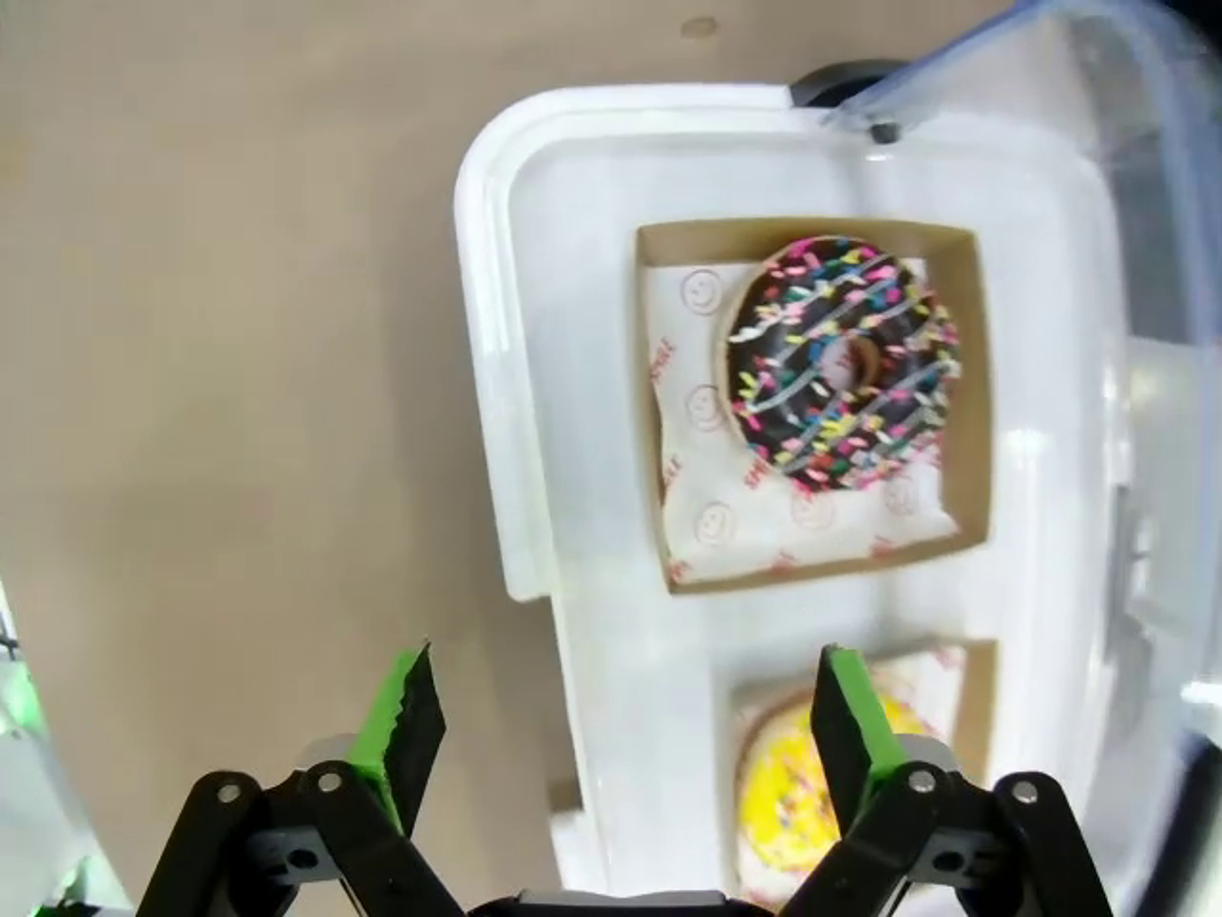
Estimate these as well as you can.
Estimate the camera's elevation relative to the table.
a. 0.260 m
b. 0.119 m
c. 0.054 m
a. 0.260 m
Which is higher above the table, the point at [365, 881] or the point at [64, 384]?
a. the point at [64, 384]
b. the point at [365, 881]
b. the point at [365, 881]
